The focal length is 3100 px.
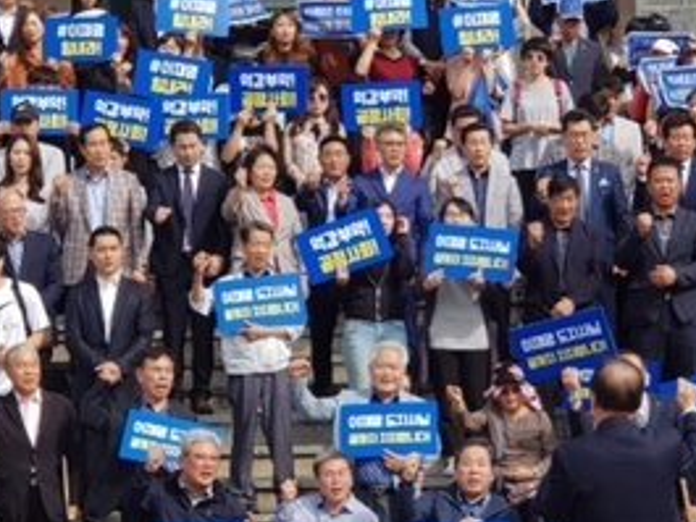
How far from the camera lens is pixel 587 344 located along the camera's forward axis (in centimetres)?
1818

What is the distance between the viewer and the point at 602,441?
1204 cm

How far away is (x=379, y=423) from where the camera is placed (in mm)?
17409

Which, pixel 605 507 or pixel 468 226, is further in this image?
pixel 468 226

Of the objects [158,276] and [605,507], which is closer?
[605,507]

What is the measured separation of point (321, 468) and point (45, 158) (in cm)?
418

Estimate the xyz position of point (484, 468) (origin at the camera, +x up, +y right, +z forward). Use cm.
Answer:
(-113, 74, 1690)

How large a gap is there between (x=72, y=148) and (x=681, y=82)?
4206 mm

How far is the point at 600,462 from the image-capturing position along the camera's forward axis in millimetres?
11984

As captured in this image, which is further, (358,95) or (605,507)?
(358,95)

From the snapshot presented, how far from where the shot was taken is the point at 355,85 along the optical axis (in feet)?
68.9

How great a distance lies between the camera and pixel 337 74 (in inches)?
861

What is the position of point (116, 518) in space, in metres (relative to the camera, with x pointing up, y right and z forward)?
(-1.54, -1.39, 18.56)

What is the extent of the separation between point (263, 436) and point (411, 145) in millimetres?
2470

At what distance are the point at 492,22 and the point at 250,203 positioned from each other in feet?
9.34

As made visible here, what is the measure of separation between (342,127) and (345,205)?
1822mm

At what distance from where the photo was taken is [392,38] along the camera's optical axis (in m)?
21.8

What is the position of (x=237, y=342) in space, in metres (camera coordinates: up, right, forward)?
(-0.48, -0.65, 18.29)

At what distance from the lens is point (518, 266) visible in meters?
18.9

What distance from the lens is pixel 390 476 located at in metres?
17.4

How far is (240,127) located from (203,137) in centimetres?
26
